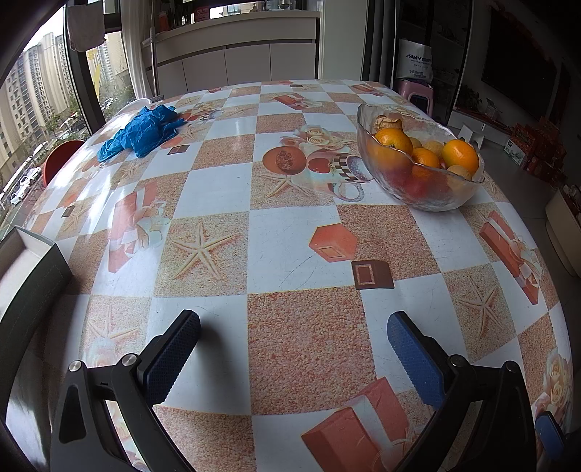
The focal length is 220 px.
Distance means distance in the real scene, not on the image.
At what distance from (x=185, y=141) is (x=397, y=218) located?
255mm

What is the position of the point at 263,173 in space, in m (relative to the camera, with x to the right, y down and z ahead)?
(-0.026, -0.066, 0.188)

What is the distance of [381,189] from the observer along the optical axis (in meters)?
0.178

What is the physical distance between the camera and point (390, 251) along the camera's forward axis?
0.460 ft

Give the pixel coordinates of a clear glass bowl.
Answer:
(436, 196)

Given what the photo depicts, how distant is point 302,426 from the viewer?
0.266 feet

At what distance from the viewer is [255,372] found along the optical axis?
97mm

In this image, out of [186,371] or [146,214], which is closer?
[186,371]

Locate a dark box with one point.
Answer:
[25,269]

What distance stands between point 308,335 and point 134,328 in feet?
0.346

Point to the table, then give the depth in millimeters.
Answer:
[218,189], 177 millimeters

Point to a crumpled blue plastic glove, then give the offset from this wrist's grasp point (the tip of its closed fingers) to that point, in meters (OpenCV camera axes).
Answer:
[143, 133], offset (-0.198, -0.189, 0.090)

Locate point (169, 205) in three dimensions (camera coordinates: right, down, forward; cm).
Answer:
(-10.4, -3.6, 16.6)

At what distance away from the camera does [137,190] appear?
0.601 feet

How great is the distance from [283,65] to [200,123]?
4.162 ft

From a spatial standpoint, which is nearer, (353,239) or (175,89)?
(353,239)

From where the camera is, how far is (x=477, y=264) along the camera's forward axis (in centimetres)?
13.2

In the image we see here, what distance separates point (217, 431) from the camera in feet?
0.254

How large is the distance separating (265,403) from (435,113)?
236.2cm

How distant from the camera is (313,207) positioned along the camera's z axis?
0.163m

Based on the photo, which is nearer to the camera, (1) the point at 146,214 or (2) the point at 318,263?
(2) the point at 318,263
